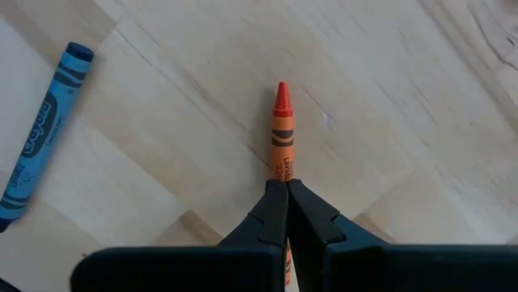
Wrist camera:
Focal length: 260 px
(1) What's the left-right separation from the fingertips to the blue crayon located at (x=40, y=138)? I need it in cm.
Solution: 9.5 centimetres left
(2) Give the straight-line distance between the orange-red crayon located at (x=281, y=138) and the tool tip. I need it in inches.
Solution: 0.9 inches
